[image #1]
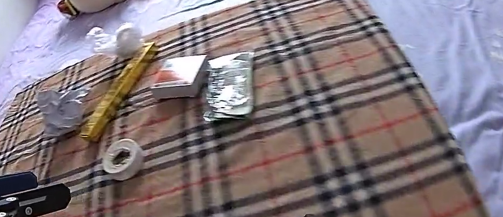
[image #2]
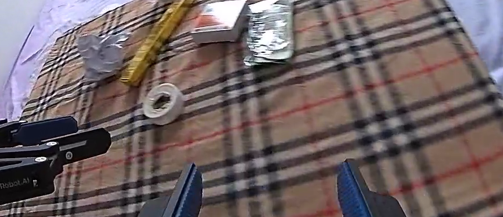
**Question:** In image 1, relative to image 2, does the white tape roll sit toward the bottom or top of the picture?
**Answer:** bottom

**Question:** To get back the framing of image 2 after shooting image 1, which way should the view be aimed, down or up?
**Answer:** down

